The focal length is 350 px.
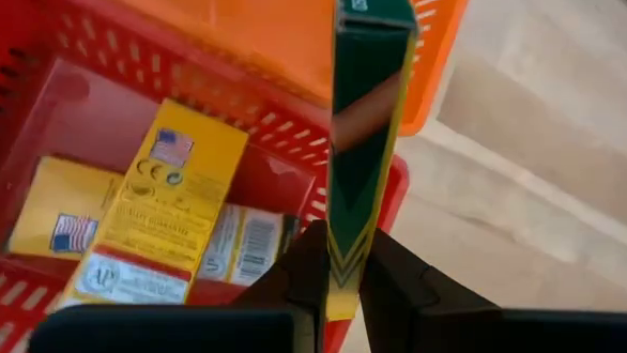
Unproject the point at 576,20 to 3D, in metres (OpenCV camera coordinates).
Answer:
(0.178, -0.106, 0.236)

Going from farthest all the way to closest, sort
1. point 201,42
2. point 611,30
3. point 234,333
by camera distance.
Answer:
point 611,30
point 201,42
point 234,333

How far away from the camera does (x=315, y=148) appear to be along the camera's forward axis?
14.7 cm

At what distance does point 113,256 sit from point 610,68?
1.090 feet

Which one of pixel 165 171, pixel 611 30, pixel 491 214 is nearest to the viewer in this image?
pixel 165 171

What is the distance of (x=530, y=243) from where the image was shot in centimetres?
24.1

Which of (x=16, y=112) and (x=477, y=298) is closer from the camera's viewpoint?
(x=477, y=298)

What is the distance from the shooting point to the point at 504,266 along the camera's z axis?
235 mm

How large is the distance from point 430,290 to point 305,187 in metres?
0.12

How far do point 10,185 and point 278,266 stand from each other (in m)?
0.13

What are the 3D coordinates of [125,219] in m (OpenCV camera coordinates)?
(-0.066, 0.015, 0.119)

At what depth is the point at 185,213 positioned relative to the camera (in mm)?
127

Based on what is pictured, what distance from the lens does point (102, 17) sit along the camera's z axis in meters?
0.10

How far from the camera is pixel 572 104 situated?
0.799ft

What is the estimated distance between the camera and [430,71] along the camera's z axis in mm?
129

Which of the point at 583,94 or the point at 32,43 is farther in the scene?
the point at 583,94

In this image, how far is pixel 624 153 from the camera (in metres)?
0.27

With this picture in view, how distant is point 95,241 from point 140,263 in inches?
0.65

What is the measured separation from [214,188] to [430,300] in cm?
9.4

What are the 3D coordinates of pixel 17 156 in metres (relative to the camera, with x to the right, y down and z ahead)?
(-0.116, -0.008, 0.133)

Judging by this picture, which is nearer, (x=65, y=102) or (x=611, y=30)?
(x=65, y=102)

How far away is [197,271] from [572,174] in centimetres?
26.3

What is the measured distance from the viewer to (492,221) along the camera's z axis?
0.746 feet
